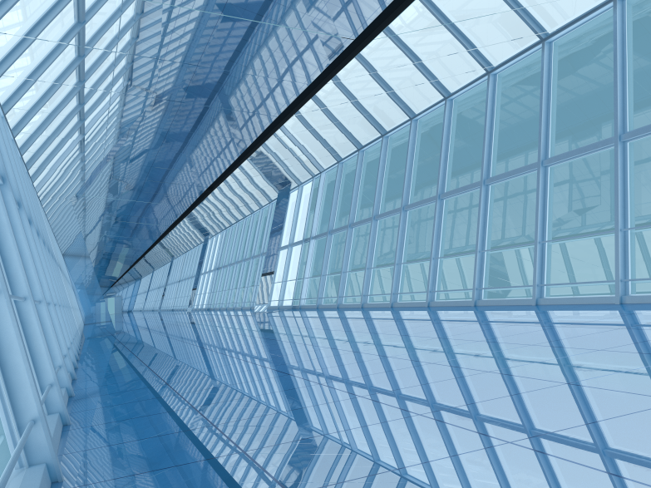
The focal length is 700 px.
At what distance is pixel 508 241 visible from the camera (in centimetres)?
3985

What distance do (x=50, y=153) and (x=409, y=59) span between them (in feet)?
32.2

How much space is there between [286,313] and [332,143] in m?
6.64

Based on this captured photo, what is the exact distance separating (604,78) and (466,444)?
159 feet

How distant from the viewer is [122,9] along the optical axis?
26.1 feet

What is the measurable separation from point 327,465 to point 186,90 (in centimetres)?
844

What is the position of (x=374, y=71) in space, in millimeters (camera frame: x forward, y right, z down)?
(10556, 749, -2574)

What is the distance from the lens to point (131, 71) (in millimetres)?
10227

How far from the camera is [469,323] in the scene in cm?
1004

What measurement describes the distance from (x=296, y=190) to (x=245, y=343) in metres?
14.4

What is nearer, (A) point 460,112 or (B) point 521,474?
(B) point 521,474

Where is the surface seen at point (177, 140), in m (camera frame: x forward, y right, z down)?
(14.45, -3.03, -2.06)

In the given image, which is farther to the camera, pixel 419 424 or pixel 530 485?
pixel 419 424

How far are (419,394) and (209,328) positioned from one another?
568 inches

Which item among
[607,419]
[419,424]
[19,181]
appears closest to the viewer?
[607,419]

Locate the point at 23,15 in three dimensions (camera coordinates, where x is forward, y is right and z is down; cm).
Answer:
(837, -374, -275)

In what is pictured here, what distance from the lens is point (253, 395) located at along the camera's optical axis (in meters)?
6.12

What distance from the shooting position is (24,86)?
11.4 m

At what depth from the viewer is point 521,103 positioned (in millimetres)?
43708

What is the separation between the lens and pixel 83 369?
1120 centimetres

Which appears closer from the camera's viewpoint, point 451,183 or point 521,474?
point 521,474

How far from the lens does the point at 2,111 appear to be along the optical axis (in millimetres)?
13062

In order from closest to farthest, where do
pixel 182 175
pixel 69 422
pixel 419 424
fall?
pixel 419 424
pixel 69 422
pixel 182 175
